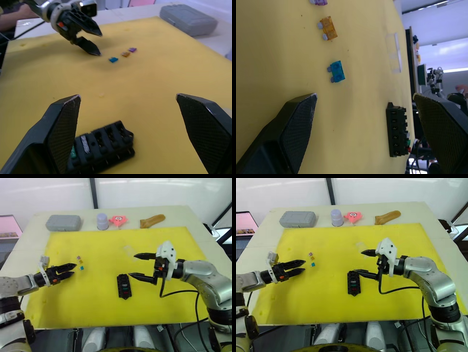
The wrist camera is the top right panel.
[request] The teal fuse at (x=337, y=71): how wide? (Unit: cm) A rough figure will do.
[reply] 1 cm, roughly.
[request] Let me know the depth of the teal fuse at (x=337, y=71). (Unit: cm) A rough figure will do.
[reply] About 13 cm.
